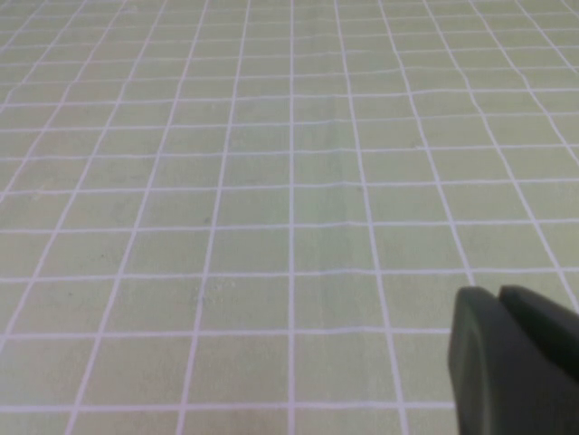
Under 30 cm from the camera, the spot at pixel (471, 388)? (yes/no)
yes
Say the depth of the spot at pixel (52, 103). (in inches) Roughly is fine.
18 in
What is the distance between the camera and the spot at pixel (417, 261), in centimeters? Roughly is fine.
32 cm
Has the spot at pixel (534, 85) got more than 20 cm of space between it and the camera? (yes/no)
yes
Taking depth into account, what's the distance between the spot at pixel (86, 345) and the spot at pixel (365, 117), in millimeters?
272 mm
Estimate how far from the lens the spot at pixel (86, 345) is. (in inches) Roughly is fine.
11 in
